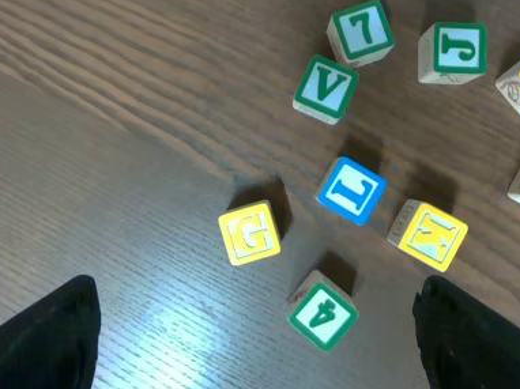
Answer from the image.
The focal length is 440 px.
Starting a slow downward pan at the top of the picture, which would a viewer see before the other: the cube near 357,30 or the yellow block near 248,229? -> the cube
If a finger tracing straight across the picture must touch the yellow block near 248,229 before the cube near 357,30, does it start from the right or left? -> left
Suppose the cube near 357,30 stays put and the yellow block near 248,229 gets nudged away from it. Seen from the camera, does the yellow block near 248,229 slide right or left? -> left
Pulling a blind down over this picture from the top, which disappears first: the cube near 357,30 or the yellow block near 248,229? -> the cube
